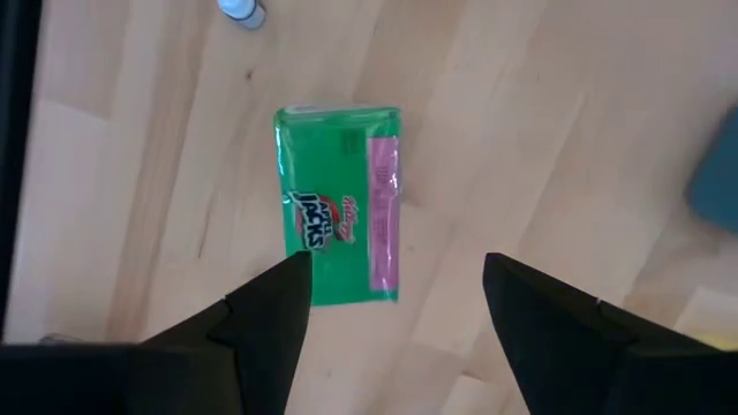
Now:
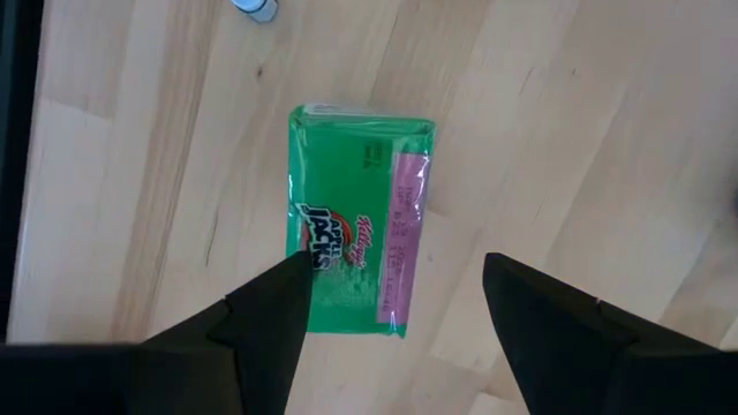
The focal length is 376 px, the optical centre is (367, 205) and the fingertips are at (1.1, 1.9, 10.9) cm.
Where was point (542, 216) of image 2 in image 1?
[514, 207]
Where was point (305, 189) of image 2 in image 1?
[294, 178]
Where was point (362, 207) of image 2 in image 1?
[346, 189]
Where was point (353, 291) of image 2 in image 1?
[345, 265]
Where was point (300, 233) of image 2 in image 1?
[295, 218]
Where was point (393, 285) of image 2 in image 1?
[381, 254]
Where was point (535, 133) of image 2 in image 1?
[505, 130]
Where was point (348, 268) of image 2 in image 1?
[340, 244]
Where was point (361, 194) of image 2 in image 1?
[343, 177]
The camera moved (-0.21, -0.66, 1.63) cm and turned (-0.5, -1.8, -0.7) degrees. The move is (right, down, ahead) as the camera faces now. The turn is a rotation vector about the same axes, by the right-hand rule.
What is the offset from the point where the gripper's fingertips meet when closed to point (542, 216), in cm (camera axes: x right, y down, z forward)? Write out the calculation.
Match in image 1: (514, 207)
Lens distortion: small
Without the rotation = (514, 207) rotated by (0.5, 1.8, 0.7) degrees = (528, 206)
Shift in x = 528 - 542 = -14 px
Pixels from centre = 528 - 367 = 161 px
Depth = (focal length · move right - pixels from centre · move ahead) / shift = (376 · (-0.21) - 161 · 1.63) / (-14) = (-78.96 - 262.43) / (-14) = -341.39 / (-14) = 24.4 cm
Right of the camera = (x - centre x) · depth / focal length = (542 - 367) · 24.4 / 376 = 11.4 cm
Down from the camera = (y - centre y) · depth / focal length = (216 - 205) · 24.4 / 376 = 0.7 cm
Offset = (right, down, depth) - fingertips = (11.4, 0.7, 24.4) - (1.1, 1.9, 10.9) = (10.3, -1.2, 13.5) cm
Between the fingers? no
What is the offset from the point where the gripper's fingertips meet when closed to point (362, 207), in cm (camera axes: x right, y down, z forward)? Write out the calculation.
Match in image 1: (346, 189)
Lens distortion: small
Without the rotation = (346, 189) rotated by (0.5, 1.8, 0.7) degrees = (358, 186)
Shift in y = 186 - 207 = -21 px
Pixels from centre = 186 - 205 = -19 px
Depth = (focal length · move down - pixels from centre · move ahead) / shift = (376 · (-0.66) - (-19) · 1.63) / (-21) = (-248.16 - (-30.97)) / (-21) = -217.19 / (-21) = 10.3 cm
Right of the camera = (x - centre x) · depth / focal length = (362 - 367) · 10.3 / 376 = -0.1 cm
Down from the camera = (y - centre y) · depth / focal length = (207 - 205) · 10.3 / 376 = 0.1 cm
Offset = (right, down, depth) - fingertips = (-0.1, 0.1, 10.3) - (1.1, 1.9, 10.9) = (-1.2, -1.8, -0.6) cm
Between the fingers? no
